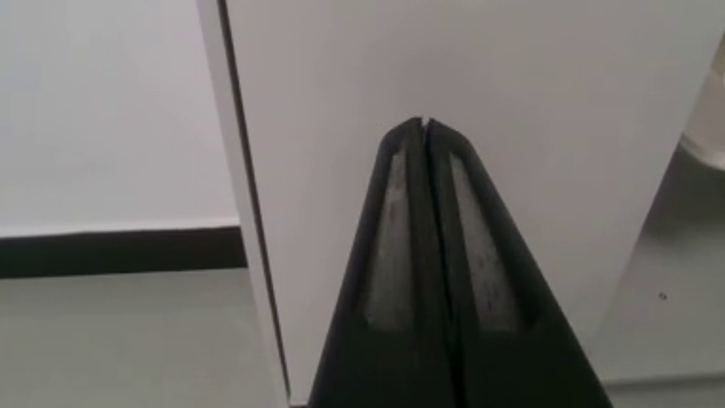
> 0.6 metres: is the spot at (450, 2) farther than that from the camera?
Nope.
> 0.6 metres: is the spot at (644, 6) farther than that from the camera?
Nope.
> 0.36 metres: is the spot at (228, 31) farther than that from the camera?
Nope.
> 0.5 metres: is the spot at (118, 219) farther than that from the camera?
Yep.
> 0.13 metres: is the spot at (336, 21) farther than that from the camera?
Yep.
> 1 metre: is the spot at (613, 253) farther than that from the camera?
Nope.
